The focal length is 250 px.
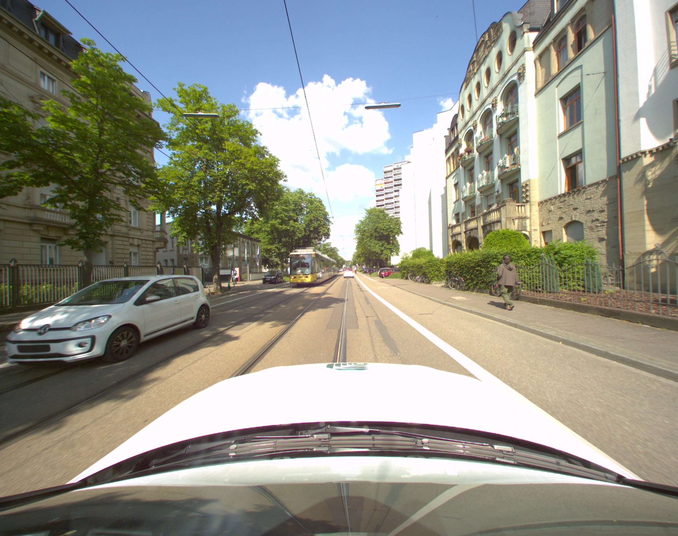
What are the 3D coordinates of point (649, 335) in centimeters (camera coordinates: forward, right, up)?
(485, 585, -129)

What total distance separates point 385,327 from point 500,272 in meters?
4.46

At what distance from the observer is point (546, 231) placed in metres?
16.1

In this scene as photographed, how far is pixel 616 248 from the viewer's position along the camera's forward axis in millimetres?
11767

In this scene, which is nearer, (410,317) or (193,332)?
(193,332)

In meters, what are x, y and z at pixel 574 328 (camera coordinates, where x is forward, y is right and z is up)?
(5.56, 5.06, -1.34)

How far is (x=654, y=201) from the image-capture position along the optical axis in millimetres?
10255

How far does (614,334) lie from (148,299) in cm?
934

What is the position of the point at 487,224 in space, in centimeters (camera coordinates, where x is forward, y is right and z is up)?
(1856, 1055, 303)

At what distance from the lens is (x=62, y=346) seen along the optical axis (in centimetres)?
393

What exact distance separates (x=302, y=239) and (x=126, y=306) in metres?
42.4

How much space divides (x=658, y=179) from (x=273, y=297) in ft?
59.1

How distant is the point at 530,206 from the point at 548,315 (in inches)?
499

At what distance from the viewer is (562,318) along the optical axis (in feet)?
21.5

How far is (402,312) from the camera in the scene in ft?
28.4

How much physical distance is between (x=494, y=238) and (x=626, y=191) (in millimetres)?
5299

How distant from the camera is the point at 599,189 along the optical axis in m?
12.4

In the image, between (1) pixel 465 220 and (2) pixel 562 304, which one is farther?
(1) pixel 465 220

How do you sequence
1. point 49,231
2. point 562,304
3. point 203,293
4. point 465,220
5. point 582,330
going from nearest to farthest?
point 582,330 → point 203,293 → point 562,304 → point 49,231 → point 465,220

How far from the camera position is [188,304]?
20.7 ft

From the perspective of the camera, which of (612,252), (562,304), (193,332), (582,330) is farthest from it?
(612,252)

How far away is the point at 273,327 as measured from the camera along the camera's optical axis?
22.2 ft

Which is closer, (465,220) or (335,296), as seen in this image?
(335,296)
